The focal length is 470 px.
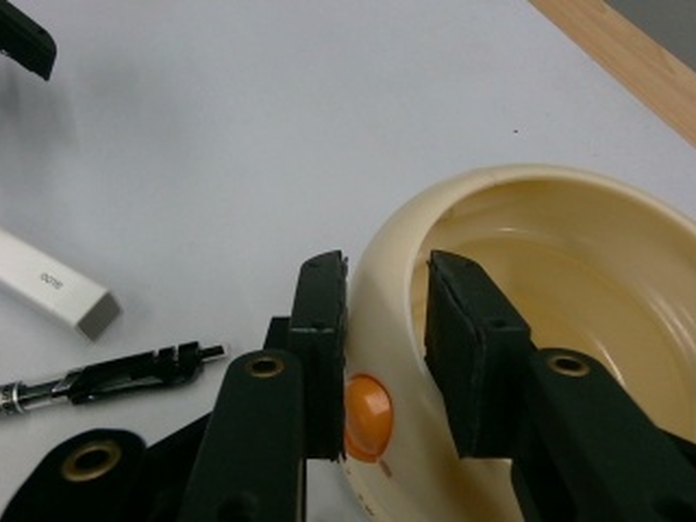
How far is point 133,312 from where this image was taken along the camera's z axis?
0.202 m

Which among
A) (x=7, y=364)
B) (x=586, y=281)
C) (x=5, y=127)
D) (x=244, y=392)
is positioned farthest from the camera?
(x=5, y=127)

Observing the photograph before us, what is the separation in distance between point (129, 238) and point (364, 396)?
18.3cm

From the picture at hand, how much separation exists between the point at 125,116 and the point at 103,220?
0.076 metres

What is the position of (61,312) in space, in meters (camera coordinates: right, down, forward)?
(-0.109, 0.020, 0.179)

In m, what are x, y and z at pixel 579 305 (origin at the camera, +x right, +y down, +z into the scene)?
(0.073, 0.014, 0.149)

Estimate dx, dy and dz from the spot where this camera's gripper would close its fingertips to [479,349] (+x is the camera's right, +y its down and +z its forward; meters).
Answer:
(0.012, 0.007, -0.041)

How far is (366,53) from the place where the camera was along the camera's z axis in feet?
1.029

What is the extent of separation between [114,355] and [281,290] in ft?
0.241

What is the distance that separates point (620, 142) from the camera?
0.280m

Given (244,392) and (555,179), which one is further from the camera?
(555,179)

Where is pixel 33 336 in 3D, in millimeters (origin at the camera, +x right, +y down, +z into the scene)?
(-130, 31, 194)

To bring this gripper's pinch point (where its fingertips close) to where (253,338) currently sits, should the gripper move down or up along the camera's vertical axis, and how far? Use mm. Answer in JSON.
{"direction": "down", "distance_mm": 26}

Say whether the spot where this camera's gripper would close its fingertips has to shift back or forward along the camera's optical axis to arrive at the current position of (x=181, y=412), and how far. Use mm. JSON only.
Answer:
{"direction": "forward", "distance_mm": 68}

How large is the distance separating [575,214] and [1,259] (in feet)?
0.691

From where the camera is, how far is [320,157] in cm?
25.9

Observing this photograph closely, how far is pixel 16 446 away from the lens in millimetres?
171

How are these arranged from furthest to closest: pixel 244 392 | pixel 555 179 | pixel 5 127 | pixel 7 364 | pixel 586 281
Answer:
pixel 5 127 → pixel 7 364 → pixel 586 281 → pixel 555 179 → pixel 244 392

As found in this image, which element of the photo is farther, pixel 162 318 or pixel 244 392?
pixel 162 318

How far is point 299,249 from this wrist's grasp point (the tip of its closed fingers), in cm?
11.7

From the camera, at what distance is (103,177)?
0.243 m

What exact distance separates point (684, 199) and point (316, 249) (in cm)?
20.4

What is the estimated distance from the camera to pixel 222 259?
0.720ft

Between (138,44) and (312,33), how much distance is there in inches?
4.51

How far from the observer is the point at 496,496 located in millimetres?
72

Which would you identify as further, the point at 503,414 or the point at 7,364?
the point at 7,364

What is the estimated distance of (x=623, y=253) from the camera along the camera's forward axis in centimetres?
12.3
